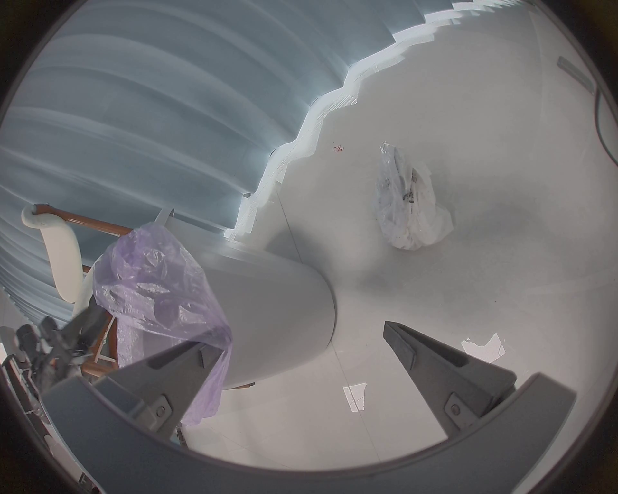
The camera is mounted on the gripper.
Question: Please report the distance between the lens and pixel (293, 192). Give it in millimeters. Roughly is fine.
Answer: 431 mm

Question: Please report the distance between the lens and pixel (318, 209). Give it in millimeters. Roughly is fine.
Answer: 342 mm

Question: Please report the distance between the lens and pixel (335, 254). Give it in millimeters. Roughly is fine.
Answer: 282 mm

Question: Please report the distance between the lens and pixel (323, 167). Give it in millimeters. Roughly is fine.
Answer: 367 mm

